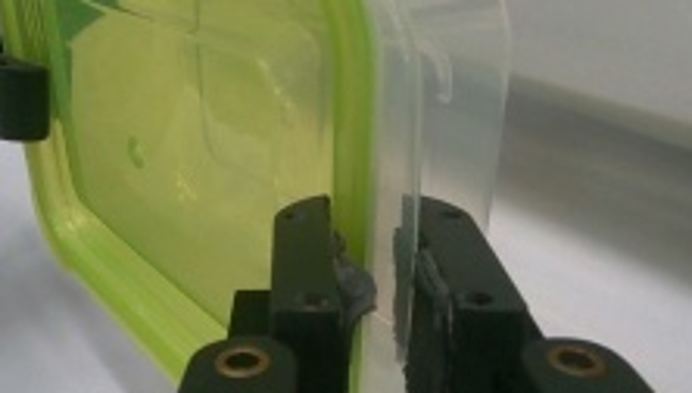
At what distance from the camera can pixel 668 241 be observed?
226 millimetres

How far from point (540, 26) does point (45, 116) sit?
20.4 centimetres

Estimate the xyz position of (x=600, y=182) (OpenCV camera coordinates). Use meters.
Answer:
(0.092, -0.005, 0.251)

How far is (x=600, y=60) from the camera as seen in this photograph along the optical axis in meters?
0.270

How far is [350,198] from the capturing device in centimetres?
9.4

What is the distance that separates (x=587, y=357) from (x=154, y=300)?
0.158m

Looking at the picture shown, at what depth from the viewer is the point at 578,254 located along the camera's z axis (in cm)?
23.5

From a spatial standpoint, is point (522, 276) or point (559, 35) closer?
point (522, 276)

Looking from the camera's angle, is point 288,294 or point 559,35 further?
point 559,35

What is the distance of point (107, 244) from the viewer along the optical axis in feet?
0.703

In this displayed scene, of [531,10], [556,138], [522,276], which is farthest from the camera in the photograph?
[531,10]

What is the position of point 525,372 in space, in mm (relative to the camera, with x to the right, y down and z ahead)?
(18, 18, 70)

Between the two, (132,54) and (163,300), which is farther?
(163,300)

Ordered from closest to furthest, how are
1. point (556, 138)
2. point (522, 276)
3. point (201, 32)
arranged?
point (201, 32) → point (522, 276) → point (556, 138)

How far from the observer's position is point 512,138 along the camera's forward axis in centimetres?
28.0

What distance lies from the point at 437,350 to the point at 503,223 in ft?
0.601

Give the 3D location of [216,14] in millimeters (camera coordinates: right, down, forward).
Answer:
(-28, -40, 148)

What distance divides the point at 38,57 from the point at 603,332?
19.5 centimetres

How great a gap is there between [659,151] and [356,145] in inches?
7.62

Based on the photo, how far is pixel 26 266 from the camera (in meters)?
0.352

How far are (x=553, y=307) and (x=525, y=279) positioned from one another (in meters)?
0.015

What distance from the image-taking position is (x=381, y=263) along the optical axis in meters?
0.095

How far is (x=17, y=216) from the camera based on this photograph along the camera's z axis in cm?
38.7
